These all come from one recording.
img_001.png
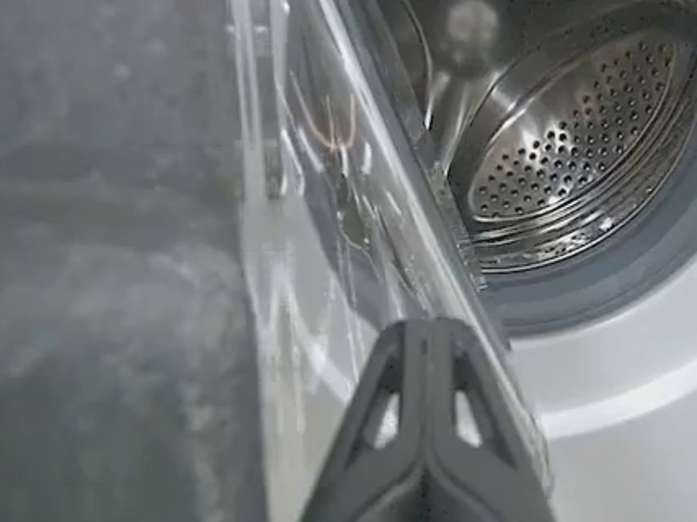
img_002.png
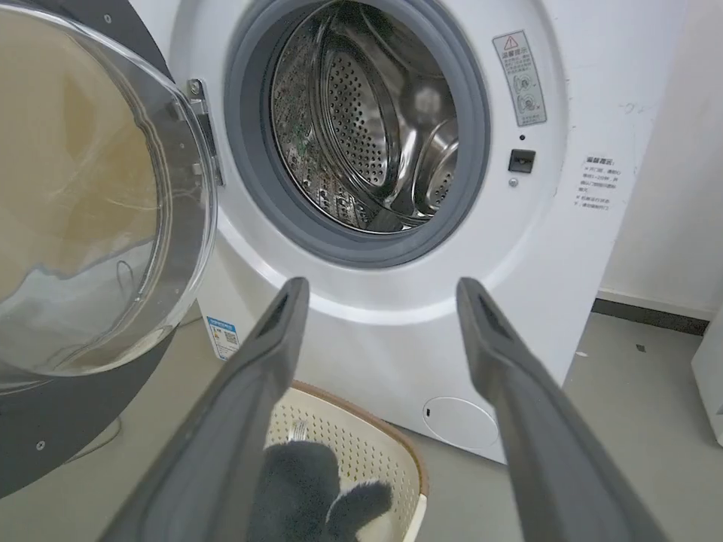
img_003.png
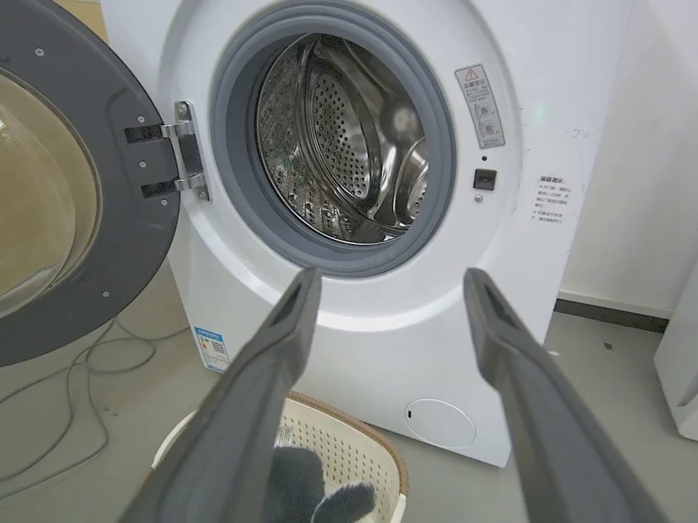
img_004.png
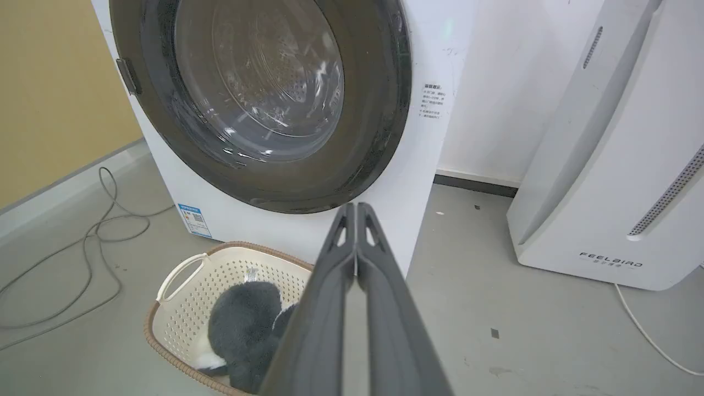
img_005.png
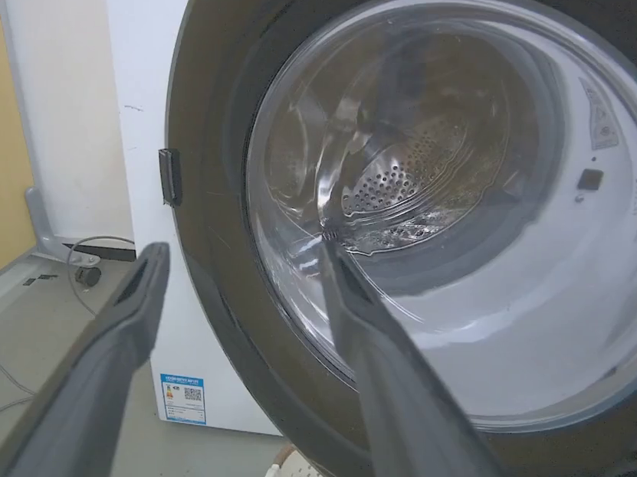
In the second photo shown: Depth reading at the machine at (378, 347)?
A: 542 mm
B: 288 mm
A: 542 mm

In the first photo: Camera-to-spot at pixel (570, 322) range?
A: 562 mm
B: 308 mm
A: 562 mm

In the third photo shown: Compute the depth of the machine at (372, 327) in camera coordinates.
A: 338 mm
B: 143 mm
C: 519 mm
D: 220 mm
C: 519 mm

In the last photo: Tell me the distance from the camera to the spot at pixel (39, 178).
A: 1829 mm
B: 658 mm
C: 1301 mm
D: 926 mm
D: 926 mm

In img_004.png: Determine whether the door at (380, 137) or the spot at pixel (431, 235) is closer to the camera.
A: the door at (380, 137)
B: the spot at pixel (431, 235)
A: the door at (380, 137)

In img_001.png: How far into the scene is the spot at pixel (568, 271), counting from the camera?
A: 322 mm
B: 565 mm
B: 565 mm

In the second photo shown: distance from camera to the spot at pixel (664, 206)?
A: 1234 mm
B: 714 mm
B: 714 mm

